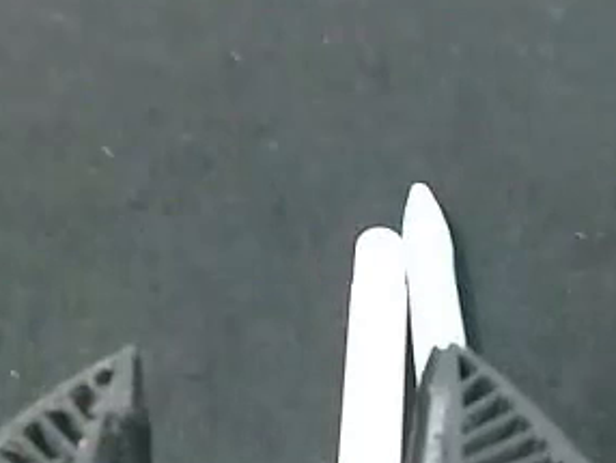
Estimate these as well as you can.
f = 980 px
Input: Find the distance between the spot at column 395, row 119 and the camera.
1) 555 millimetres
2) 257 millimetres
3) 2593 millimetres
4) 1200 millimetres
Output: 2)
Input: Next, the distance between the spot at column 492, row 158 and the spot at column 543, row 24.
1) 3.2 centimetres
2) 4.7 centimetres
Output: 2)
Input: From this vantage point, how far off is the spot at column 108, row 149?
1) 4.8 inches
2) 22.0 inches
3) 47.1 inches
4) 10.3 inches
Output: 4)
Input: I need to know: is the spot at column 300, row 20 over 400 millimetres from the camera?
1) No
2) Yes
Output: 1)
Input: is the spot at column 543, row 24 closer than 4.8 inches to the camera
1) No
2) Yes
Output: 1)
